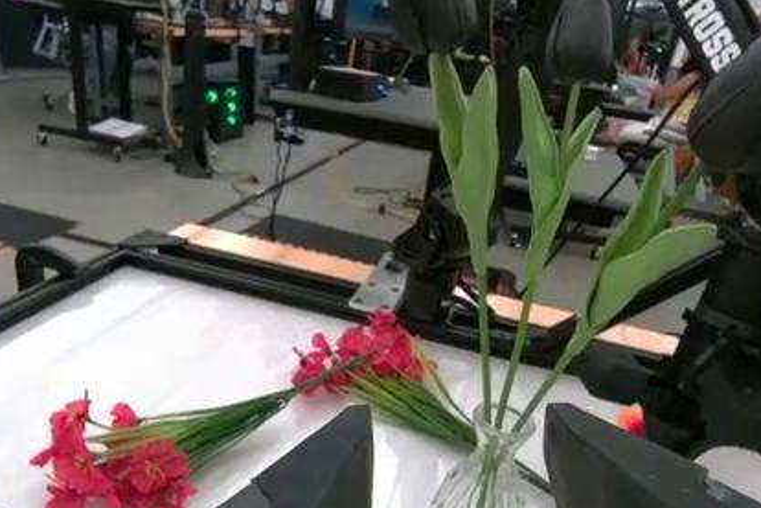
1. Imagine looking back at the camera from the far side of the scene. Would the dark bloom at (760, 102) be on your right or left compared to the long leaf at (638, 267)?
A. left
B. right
A. left
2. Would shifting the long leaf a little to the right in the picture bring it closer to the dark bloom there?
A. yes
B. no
A. yes
